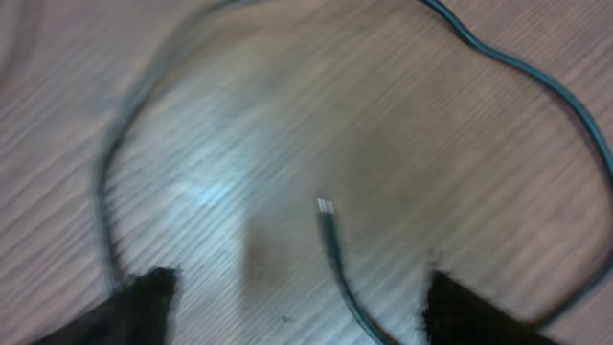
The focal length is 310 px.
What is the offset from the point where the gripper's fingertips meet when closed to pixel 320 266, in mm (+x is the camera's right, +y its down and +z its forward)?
(9, 16, 71)

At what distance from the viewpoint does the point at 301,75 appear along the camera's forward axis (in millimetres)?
170

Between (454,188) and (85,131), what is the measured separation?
7.96 inches

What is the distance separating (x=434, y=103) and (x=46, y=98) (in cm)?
21.1

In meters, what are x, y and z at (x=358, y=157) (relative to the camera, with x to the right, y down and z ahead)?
(0.030, -0.007, 0.169)

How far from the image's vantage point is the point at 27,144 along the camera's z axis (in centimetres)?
16.5

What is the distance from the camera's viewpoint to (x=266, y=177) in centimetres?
16.7

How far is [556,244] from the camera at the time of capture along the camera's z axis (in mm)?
169

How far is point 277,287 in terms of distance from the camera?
0.542 feet

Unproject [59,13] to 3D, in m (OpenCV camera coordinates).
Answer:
(-0.133, -0.086, 0.168)

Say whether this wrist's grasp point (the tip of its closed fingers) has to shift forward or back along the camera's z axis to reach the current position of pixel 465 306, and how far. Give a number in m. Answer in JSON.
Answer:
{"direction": "back", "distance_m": 0.023}

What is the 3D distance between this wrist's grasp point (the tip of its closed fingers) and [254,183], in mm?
82

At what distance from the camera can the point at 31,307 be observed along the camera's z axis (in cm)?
16.2

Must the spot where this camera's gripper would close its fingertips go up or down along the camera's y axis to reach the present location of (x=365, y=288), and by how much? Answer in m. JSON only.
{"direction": "down", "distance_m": 0.028}

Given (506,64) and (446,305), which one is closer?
(446,305)

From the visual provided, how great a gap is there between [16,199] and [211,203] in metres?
0.104

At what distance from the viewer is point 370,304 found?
16.6cm

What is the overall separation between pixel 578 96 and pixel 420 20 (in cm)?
9.8

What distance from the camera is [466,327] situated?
7.2 centimetres

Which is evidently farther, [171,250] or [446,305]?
[171,250]

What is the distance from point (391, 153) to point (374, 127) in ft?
0.055

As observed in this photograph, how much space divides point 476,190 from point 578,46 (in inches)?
3.94

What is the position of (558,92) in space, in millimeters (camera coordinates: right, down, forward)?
(142, -44, 171)

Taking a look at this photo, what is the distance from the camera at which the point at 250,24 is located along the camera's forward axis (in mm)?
170

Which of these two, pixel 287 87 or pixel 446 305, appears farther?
pixel 287 87
